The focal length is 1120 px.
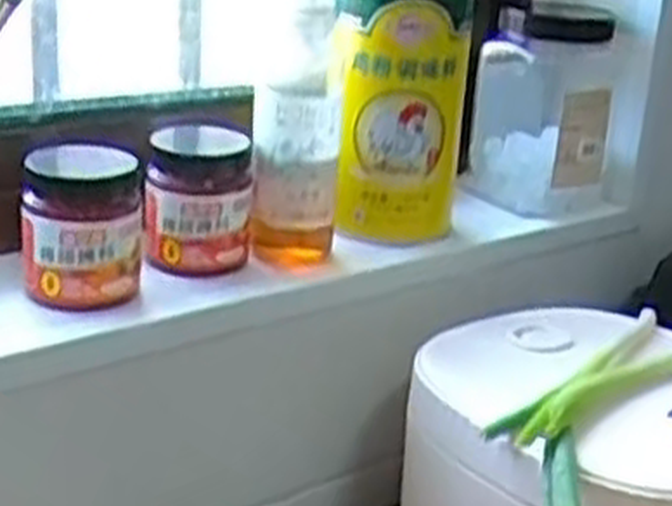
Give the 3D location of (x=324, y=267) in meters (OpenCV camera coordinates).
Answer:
(-0.008, 0.010, 0.765)

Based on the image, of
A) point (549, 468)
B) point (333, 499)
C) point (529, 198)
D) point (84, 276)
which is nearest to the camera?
point (549, 468)

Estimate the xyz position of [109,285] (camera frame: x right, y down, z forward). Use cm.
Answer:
(-13.4, 1.9, 66.9)

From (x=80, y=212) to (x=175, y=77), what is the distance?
0.291 m

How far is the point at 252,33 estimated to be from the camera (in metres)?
1.048

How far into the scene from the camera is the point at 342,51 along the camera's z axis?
78.4cm

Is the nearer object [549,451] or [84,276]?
[549,451]

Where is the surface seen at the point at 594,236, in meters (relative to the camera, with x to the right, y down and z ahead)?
(0.212, -0.013, 0.904)

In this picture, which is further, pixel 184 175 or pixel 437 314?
pixel 437 314

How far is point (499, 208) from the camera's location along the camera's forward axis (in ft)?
2.978

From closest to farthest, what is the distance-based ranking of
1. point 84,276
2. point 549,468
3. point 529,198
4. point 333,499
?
1. point 549,468
2. point 84,276
3. point 333,499
4. point 529,198

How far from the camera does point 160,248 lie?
0.714 meters

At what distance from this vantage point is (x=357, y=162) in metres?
0.791

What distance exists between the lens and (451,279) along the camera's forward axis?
811 mm

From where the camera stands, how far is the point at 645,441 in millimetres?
596

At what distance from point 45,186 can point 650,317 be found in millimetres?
402

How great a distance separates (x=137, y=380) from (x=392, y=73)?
27.7cm

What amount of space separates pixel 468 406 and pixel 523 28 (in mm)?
382

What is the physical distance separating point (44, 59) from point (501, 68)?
0.370 m

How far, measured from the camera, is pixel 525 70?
92.7 cm

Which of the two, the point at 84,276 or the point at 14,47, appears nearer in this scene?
the point at 84,276

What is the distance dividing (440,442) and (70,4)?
550 millimetres

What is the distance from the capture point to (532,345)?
711mm
